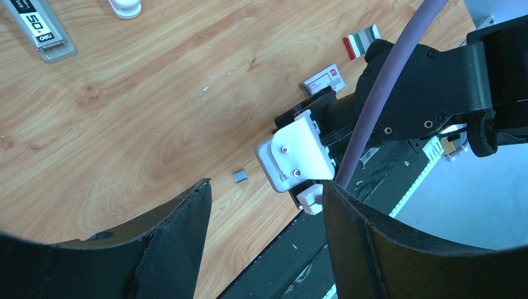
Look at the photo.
- How far are you from the small red-and-white box at x=324, y=80? Measure from the fingertips. Reply in plain English.
- Distance from the fingertips to the small red-and-white box at x=324, y=80: 289 mm.
- Would the gripper have to move left or right to meet the point at x=38, y=28? Use a full sentence.
- The side of the gripper that the point at x=38, y=28 is on is the left.
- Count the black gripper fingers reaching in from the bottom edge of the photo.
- There are two black gripper fingers at the bottom edge.
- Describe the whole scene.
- A wooden tabletop is seen from above, with a few small items scattered on it and two black gripper fingers reaching in from the bottom edge. On the right, a black robotic arm with a white plate on it extends over the table, and a purple tube or cable crosses in front of it.
- My fingers vs the striped card at x=361, y=40: how far apart, left to right? Use a full sentence.
- The side-to-side move that centers the gripper on the striped card at x=361, y=40 is 151 mm right.
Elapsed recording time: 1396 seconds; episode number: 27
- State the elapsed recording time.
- The elapsed recording time is 1396 seconds.
